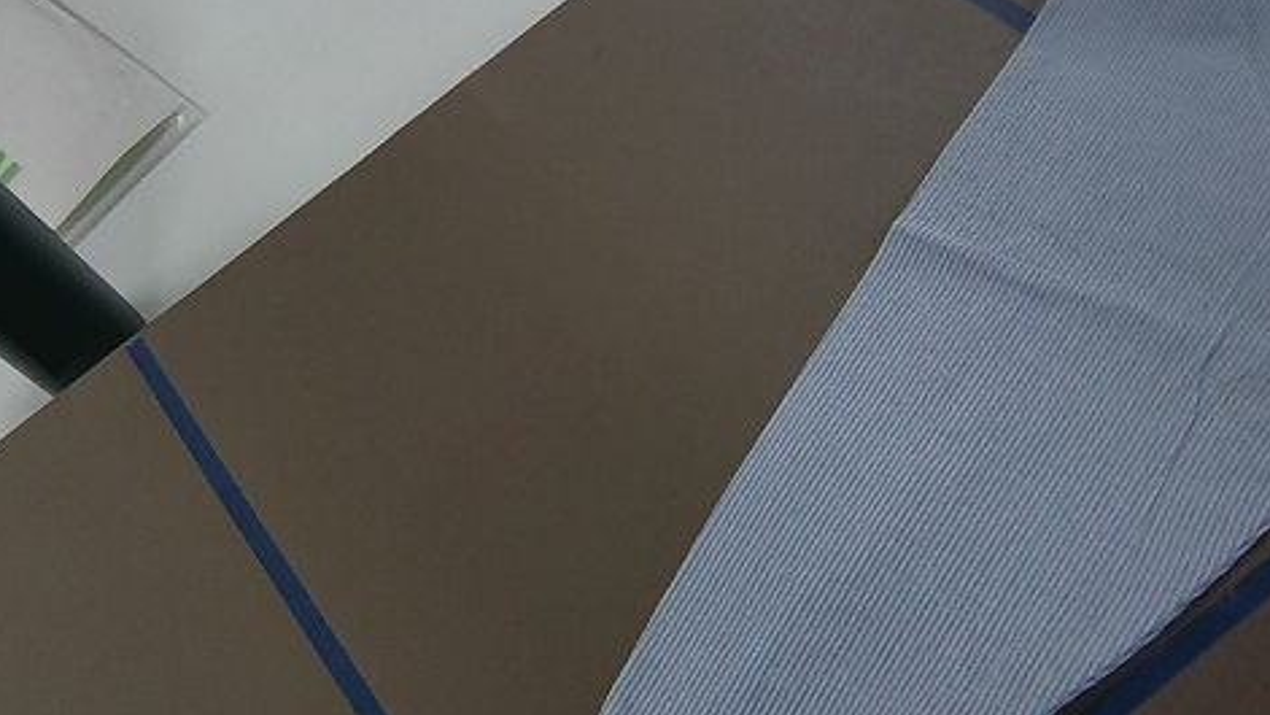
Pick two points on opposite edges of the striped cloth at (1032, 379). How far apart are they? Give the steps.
Actual size ≈ 17.0 cm
Endpoints: (868, 269), (1261, 532)
Size in the image = √((1261 − 868)² + (532 − 269)²) = 473 px
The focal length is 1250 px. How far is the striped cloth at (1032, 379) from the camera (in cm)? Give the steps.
Depth = focal length × actual size ÷ size in the image = 1250 × 17.0 ÷ 473 = 44.9 cm
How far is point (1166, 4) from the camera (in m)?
0.527
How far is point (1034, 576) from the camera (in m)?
0.448
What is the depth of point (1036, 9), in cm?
54.6
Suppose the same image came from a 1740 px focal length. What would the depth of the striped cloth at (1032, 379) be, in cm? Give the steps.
Depth = focal length × actual size ÷ size in the image = 1740 × 17.0 ÷ 473 = 62.5 cm
